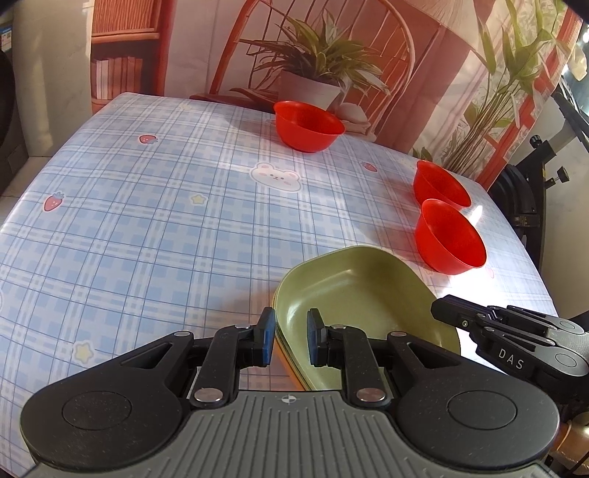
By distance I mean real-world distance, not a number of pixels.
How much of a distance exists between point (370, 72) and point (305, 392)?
0.645m

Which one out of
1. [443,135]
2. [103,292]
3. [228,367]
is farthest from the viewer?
[443,135]

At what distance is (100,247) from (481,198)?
2.486 feet

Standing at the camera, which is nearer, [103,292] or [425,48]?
[103,292]

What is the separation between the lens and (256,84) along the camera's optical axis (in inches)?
20.59

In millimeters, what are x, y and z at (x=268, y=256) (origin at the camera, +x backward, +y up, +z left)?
(-264, -8, 19)

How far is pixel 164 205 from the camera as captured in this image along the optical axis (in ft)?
0.865

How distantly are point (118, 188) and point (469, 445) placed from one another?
335mm

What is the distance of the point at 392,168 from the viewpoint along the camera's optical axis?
47.5 centimetres

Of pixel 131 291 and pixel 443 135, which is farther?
pixel 443 135

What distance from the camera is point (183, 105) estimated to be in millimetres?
417

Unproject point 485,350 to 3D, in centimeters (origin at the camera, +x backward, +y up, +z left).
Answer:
(-13.3, -6.5, -12.5)

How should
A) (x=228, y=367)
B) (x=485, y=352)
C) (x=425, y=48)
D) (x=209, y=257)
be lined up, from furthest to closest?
1. (x=425, y=48)
2. (x=209, y=257)
3. (x=485, y=352)
4. (x=228, y=367)

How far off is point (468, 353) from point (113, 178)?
1.515ft

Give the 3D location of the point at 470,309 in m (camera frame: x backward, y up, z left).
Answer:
(-0.176, -0.048, -0.141)

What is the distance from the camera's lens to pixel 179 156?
12.62 inches

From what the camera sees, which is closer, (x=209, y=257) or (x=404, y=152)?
(x=209, y=257)

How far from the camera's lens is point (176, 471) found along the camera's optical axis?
0.034 metres

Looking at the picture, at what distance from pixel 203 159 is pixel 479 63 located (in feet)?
2.283

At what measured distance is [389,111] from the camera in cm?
59.5

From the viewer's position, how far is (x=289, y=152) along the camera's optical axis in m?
0.398

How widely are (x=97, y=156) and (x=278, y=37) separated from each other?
1.356 ft

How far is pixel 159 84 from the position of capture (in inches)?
18.89
